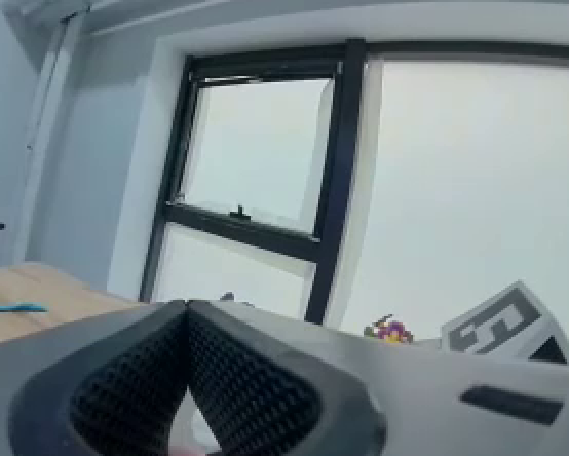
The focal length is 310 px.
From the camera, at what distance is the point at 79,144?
4.813 feet

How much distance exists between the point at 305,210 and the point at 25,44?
6.793 ft

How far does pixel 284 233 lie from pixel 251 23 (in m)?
0.90

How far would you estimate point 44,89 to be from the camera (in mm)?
1297

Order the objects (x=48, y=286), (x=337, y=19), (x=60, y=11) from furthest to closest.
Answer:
1. (x=60, y=11)
2. (x=337, y=19)
3. (x=48, y=286)

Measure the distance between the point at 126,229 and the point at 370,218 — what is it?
111.7 centimetres

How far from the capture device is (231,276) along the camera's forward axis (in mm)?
1500

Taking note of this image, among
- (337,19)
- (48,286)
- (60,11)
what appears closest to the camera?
(48,286)

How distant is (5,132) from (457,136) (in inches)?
97.72

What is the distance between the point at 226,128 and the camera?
1.50m

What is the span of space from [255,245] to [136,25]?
53.09 inches

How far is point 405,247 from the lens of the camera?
1.30 metres

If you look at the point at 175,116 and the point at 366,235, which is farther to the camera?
the point at 175,116

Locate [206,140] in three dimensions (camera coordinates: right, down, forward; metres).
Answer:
(-0.394, -0.452, 1.543)

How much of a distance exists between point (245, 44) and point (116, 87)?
744mm

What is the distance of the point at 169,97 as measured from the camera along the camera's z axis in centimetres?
144.2

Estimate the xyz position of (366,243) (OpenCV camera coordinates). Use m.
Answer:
(0.335, 0.066, 1.341)

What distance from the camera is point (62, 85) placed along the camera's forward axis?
1.31 m

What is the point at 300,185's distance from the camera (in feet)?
4.58

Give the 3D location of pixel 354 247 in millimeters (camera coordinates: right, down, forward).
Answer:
(284, 82, 1343)

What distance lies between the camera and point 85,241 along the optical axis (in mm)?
1436

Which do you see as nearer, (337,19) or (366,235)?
(337,19)
